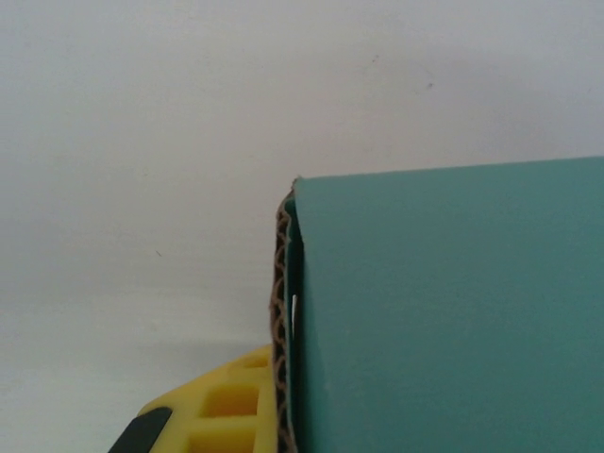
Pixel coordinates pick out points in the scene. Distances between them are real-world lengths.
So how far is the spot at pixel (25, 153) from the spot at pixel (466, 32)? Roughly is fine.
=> Approx. 28 centimeters.
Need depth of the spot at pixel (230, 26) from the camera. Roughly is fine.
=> Approx. 22 centimeters.
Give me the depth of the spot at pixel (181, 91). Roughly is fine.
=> Approx. 21 centimeters.
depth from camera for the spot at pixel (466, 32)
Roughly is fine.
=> Approx. 25 centimeters.
